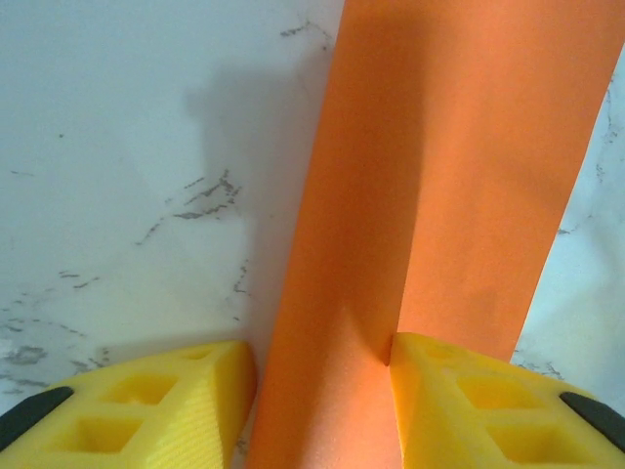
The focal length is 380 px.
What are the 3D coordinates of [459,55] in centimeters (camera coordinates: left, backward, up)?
(-3.4, -8.7, 4.1)

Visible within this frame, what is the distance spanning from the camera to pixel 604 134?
11.5cm

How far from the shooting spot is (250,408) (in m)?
0.10

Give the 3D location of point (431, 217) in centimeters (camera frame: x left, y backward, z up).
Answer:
(-3.1, -9.8, 0.4)

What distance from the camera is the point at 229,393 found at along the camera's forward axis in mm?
84

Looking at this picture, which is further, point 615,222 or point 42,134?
point 615,222

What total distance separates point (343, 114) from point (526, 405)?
0.06m

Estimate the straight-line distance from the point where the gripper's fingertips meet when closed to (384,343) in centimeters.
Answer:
1.8

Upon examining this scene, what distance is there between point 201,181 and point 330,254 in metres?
0.03

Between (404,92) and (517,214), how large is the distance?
0.181ft

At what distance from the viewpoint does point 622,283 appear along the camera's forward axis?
0.463 ft

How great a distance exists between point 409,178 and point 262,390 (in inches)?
2.44

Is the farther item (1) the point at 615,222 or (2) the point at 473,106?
(1) the point at 615,222

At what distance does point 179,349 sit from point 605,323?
15.5 centimetres

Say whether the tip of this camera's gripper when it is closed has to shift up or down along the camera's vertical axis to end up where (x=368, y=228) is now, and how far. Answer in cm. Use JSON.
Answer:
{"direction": "up", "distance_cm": 3.1}

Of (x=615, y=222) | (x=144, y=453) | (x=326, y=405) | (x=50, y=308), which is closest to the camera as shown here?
(x=144, y=453)

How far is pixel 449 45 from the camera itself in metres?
0.09

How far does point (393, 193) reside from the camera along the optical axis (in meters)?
0.09

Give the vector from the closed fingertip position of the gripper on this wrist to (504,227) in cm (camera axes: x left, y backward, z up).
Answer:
(-5.5, -1.5, 3.1)

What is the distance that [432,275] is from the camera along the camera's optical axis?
4.09 inches

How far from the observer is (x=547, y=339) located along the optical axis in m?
0.13

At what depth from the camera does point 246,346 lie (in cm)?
8.7

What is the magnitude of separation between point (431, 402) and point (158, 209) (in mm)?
60

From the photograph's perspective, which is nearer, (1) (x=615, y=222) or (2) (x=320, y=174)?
(2) (x=320, y=174)

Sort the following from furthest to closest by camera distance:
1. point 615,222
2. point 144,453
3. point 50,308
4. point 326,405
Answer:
point 615,222, point 326,405, point 50,308, point 144,453

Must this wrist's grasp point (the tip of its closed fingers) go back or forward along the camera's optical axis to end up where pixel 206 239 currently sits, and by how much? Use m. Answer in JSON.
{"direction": "back", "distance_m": 0.017}

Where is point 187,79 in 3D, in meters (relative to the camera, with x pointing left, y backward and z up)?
(0.022, -0.069, 0.028)
